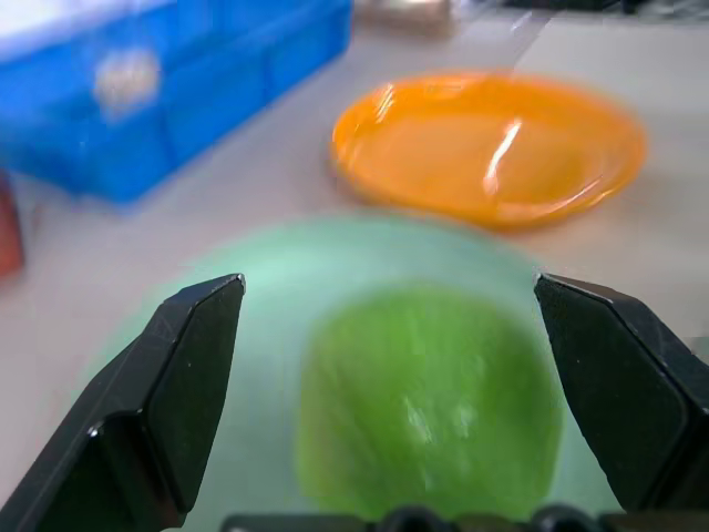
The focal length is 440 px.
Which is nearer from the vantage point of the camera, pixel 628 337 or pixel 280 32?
pixel 628 337

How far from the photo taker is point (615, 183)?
24.2 centimetres

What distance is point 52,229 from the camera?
290 millimetres

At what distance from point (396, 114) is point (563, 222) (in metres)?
0.162

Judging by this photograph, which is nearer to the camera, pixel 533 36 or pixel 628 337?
pixel 628 337

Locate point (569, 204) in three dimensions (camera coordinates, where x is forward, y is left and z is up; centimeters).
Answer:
(23.4, -11.6, 3.4)

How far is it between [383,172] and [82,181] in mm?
188

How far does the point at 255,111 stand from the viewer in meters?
0.377

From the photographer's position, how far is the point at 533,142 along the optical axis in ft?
1.029

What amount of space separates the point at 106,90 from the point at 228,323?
38.4 cm

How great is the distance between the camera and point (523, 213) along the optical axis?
225 mm

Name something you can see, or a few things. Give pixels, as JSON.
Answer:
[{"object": "round yellow-orange plastic plate", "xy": [494, 150]}]

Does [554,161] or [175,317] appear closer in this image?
[175,317]

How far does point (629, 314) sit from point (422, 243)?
14.0 cm

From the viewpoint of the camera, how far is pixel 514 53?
47.1 centimetres

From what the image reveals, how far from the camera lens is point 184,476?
0.223ft

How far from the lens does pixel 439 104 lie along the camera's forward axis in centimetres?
35.4

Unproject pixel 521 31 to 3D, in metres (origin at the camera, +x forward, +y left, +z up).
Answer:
(0.530, -0.204, 0.290)
